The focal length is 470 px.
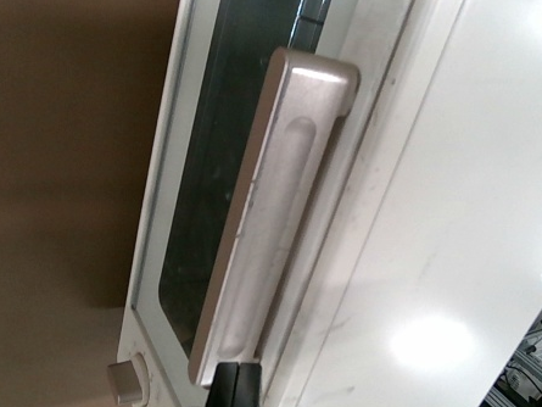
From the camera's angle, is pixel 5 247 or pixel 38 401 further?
pixel 38 401

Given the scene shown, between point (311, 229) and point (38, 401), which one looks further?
point (38, 401)

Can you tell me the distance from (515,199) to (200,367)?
151mm

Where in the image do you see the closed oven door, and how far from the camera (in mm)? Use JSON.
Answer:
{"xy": [245, 160], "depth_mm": 152}

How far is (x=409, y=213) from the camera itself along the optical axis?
0.168 m

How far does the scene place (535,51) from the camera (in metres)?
0.160

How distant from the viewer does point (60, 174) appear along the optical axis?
1.007ft

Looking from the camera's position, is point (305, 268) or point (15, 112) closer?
point (305, 268)

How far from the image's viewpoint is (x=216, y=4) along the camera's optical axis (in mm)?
248

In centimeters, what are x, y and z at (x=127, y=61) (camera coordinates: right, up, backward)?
(-9.0, 8.8, -29.5)

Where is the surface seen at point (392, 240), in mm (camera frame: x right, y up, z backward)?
(44, -14, -171)

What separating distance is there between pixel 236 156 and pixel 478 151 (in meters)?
0.120

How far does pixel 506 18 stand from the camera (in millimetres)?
145

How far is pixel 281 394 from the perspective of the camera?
0.609 ft

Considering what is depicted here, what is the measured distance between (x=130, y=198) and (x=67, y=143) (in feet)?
0.201

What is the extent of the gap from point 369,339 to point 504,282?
93mm

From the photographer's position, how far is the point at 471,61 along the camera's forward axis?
0.146 metres

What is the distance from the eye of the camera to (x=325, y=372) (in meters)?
0.193
